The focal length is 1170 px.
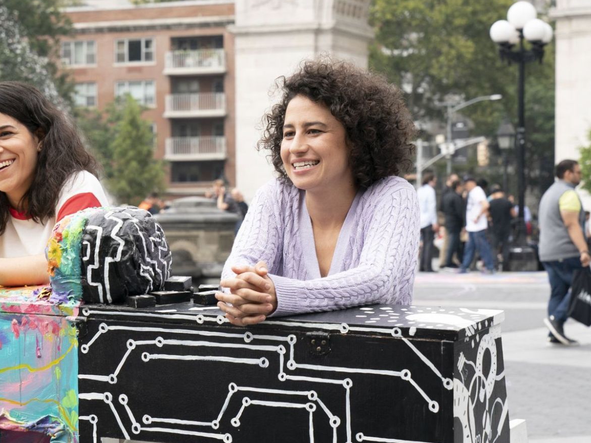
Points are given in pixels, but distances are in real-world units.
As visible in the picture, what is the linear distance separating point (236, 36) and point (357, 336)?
31.4 m

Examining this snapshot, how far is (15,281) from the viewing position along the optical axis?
10.2ft

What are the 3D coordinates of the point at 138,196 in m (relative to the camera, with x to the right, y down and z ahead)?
(-8.58, -1.38, 63.77)

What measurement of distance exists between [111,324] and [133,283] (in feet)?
0.39

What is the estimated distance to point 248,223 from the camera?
3.30 m

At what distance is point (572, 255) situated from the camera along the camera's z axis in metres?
11.5

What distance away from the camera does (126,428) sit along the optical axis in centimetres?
272

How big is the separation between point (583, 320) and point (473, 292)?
634 cm

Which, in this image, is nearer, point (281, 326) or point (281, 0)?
point (281, 326)

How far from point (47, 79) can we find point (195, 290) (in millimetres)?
38842

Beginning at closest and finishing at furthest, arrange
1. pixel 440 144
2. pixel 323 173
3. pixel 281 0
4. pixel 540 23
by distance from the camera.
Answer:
1. pixel 323 173
2. pixel 540 23
3. pixel 281 0
4. pixel 440 144

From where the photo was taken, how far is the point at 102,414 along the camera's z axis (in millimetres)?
2728

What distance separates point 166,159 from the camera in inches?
2776

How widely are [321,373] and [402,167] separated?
0.99m

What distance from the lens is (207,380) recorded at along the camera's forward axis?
8.51ft

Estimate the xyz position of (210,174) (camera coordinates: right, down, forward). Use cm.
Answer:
(-525, -292, 7186)

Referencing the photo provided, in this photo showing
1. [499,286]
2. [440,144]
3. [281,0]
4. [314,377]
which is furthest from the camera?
[440,144]

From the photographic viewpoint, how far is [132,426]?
2.71 metres

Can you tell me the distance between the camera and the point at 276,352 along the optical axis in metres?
2.52

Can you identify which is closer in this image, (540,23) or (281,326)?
(281,326)

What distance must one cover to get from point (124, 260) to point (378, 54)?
6224 cm

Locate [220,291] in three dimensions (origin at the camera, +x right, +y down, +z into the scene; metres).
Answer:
(-0.17, 0.16, 2.64)

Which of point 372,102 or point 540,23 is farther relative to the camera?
point 540,23
